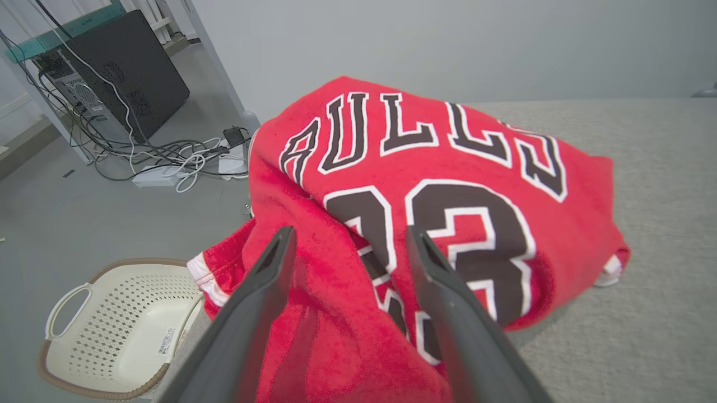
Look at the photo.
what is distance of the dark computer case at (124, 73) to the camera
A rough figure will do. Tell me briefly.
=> The camera sees the dark computer case at (124, 73) at a depth of 44 inches.
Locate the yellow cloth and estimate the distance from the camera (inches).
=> I don't see any yellow cloth in this image.
